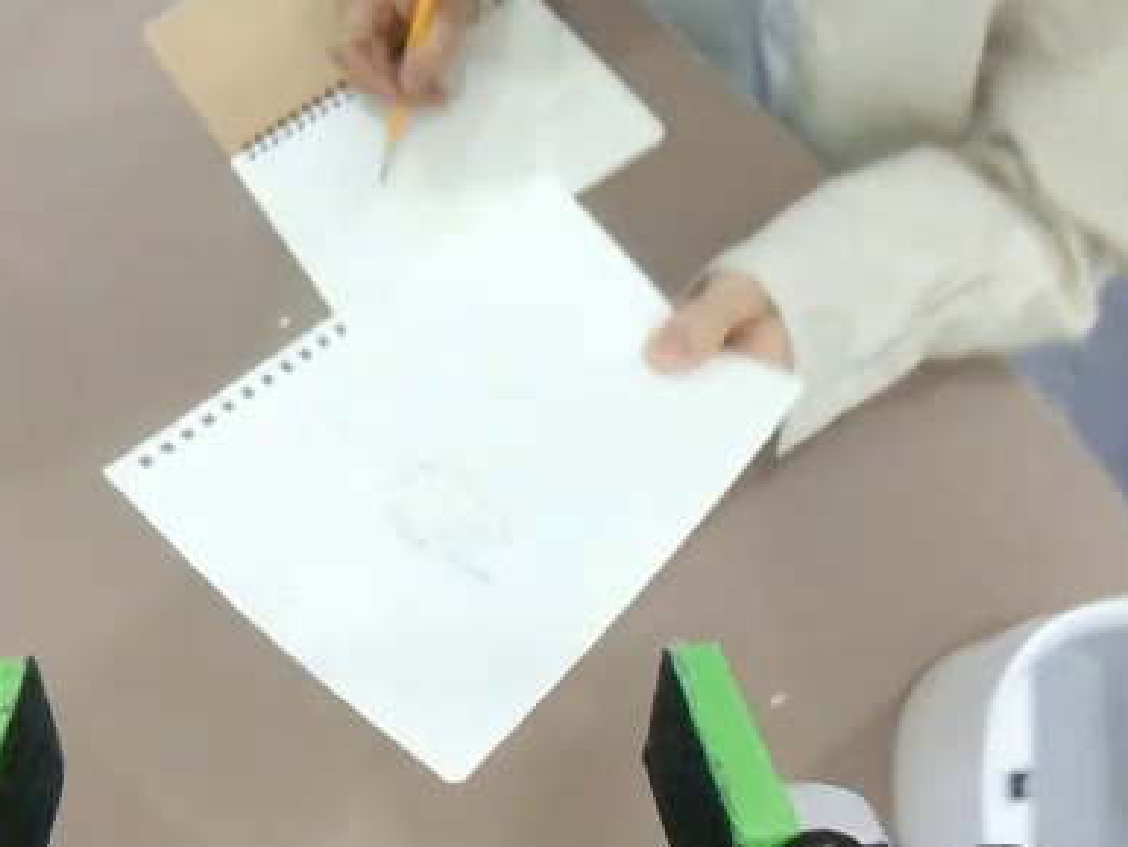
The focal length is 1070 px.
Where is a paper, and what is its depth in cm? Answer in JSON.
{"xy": [537, 112], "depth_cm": 58.4}
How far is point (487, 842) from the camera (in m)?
0.476
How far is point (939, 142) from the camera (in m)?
0.532
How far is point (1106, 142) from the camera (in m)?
0.424
